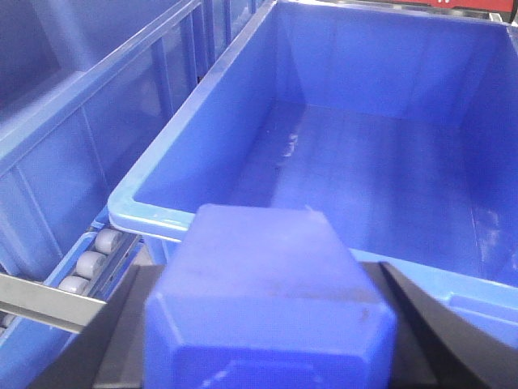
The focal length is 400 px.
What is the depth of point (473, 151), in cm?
56.5
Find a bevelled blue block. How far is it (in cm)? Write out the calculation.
Pixel: (261, 303)
Edge pixels: (149, 297), (380, 297)
Size in the image = 380 − 149 = 231 px
True size ≈ 3.9 cm
Distance = focal length × true size ÷ size in the image = 400 × 3.9 ÷ 231 = 6.8 cm
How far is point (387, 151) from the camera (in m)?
0.60
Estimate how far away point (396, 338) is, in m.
0.08
